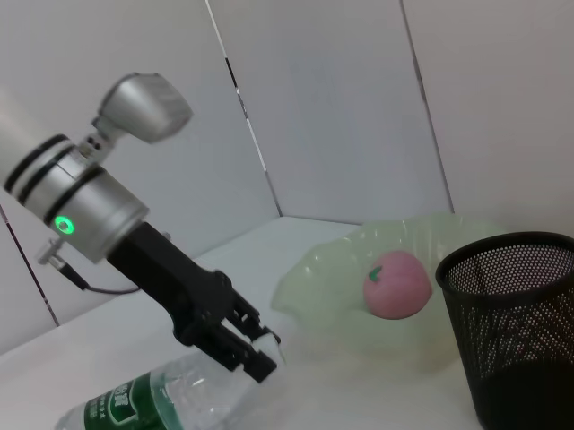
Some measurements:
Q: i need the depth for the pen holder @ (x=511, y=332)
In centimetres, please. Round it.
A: 29 cm
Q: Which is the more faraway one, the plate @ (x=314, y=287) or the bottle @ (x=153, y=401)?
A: the plate
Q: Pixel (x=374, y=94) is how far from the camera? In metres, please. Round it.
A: 0.64 m
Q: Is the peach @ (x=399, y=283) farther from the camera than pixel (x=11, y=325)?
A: no
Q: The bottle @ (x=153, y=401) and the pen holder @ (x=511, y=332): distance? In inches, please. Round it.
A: 9 in
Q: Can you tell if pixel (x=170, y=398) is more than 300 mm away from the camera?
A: yes
